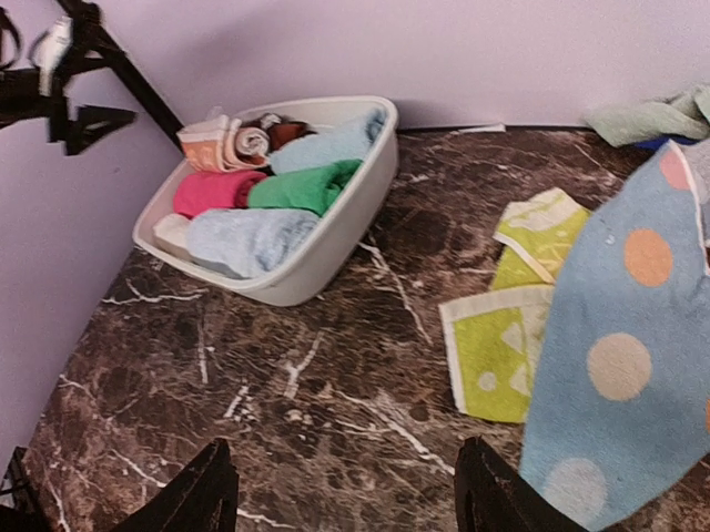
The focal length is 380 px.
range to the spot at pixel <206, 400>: 362 millimeters.
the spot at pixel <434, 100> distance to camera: 452 millimeters.
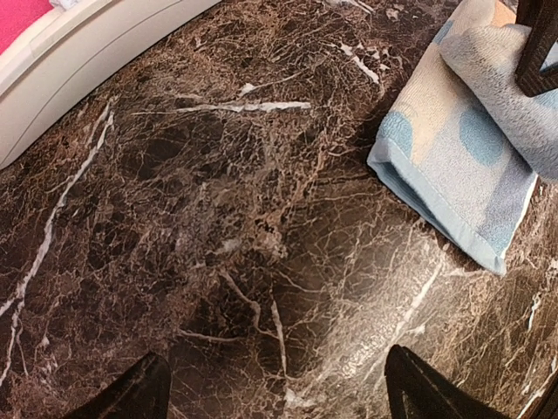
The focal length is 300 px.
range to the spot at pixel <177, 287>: 162 millimeters.
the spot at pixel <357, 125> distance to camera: 180 millimeters.
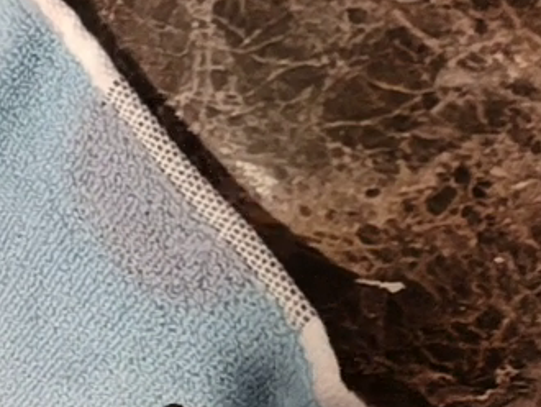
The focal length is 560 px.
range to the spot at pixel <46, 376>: 118 millimeters.
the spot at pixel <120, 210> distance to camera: 107 millimeters.
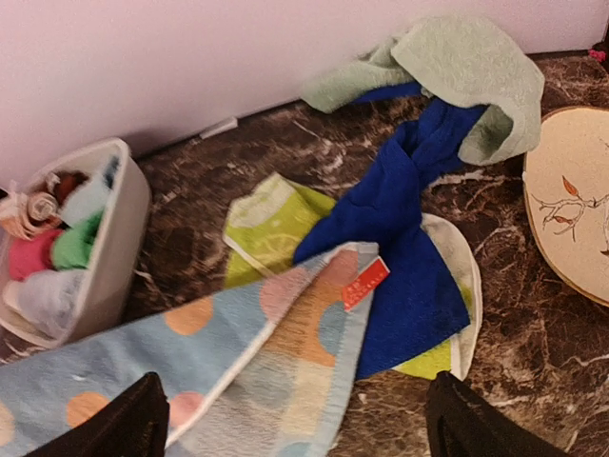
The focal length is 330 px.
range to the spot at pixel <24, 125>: 396 millimeters.
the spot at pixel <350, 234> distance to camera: 254 millimeters.
